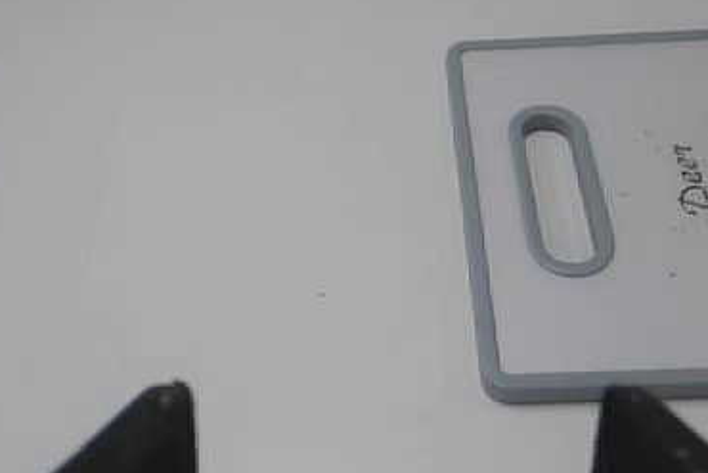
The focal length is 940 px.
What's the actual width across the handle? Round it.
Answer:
Approx. 4 centimeters
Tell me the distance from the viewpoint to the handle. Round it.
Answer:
Approx. 49 centimeters
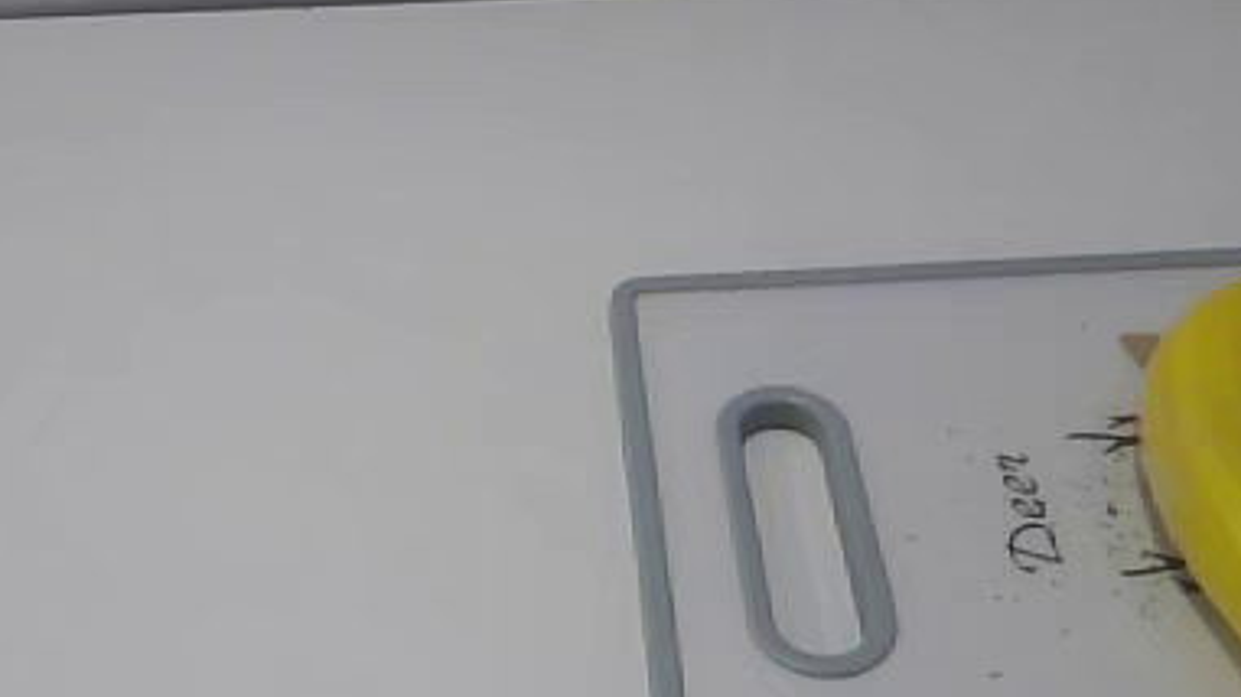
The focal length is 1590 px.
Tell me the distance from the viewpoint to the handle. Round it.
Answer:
Approx. 49 centimeters
